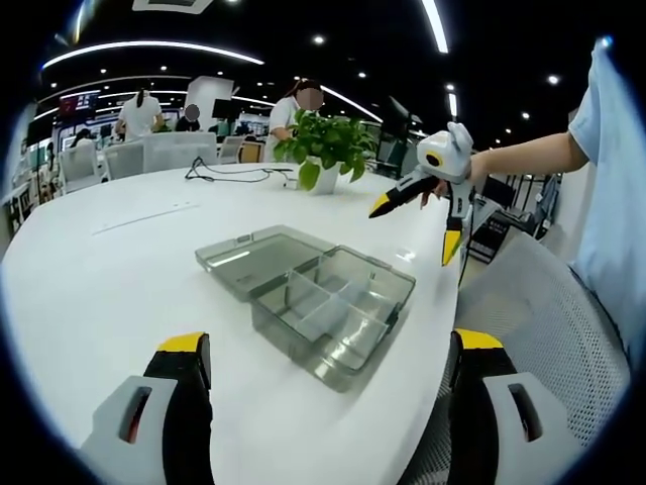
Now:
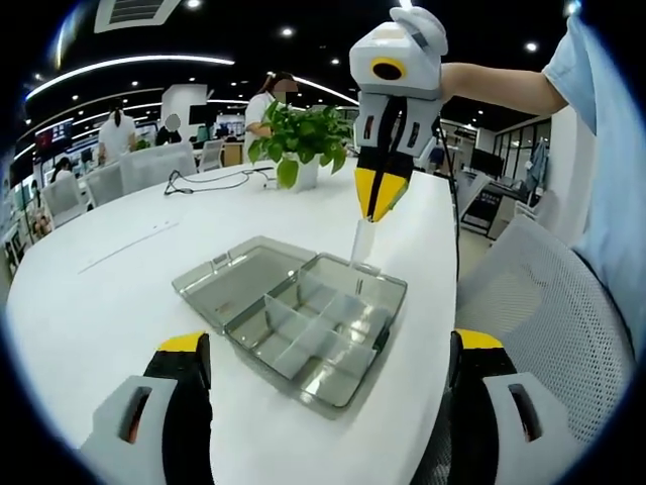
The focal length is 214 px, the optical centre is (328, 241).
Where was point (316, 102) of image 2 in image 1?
[338, 113]
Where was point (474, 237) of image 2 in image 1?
[478, 265]
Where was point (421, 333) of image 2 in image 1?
[423, 328]
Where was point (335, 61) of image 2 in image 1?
[362, 74]
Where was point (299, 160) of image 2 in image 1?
[321, 165]
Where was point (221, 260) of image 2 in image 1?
[244, 240]
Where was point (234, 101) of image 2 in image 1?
[258, 101]
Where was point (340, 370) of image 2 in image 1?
[349, 347]
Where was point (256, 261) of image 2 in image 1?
[277, 246]
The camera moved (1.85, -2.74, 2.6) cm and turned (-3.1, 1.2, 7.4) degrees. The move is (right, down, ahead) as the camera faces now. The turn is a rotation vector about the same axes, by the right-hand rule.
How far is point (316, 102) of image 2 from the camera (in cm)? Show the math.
Same point in image 1: (338, 113)
Lens distortion: too large to triangulate
Estimated depth ≈ 493.3 cm
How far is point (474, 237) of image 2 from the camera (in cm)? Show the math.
Same point in image 1: (478, 265)
Lens distortion: too large to triangulate
Estimated depth ≈ 249.1 cm
